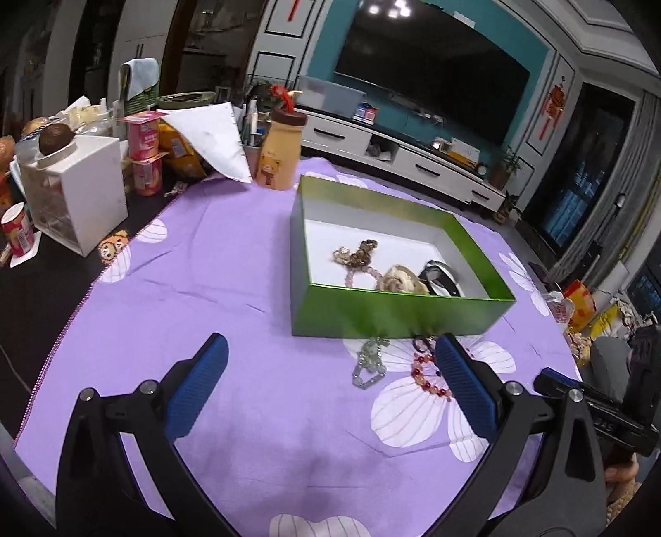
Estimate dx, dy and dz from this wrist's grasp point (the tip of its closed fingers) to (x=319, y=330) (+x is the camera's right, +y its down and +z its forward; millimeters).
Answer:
(-10, 28, 98)

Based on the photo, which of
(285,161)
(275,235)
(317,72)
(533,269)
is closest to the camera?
(275,235)

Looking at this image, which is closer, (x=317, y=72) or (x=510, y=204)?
(x=317, y=72)

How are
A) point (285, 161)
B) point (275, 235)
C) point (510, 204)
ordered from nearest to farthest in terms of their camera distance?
1. point (275, 235)
2. point (285, 161)
3. point (510, 204)

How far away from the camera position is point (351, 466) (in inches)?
5.93

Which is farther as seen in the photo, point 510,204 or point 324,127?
point 510,204

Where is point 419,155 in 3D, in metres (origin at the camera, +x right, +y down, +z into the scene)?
(0.699, -0.830, 1.771)

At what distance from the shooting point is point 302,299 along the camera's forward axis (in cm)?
20.2

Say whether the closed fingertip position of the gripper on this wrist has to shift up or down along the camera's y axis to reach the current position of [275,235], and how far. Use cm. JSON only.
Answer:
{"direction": "up", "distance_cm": 7.0}

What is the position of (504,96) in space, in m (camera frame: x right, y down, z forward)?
(1.576, -1.500, 1.517)

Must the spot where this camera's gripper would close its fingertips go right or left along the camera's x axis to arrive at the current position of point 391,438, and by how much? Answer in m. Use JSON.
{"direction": "right", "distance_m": 0.053}

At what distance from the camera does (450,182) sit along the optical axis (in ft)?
6.252

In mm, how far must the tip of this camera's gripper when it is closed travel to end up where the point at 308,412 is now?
101

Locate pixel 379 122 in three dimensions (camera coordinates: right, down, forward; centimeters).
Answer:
(41.8, -118.6, 190.0)

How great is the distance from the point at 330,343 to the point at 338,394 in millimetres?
53

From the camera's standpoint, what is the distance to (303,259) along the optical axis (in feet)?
0.712

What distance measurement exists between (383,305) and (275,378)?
0.111m

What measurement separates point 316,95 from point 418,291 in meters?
1.732

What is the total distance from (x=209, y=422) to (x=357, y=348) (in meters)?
0.155

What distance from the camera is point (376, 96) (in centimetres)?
174.0

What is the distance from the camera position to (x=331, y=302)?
0.663 ft

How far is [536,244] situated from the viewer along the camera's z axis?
212.6 centimetres

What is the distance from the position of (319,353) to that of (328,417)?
0.062 m

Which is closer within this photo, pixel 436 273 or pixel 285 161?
pixel 436 273

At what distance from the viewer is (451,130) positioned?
6.124 ft

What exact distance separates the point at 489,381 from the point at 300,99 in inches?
75.11

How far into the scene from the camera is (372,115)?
1.682 m
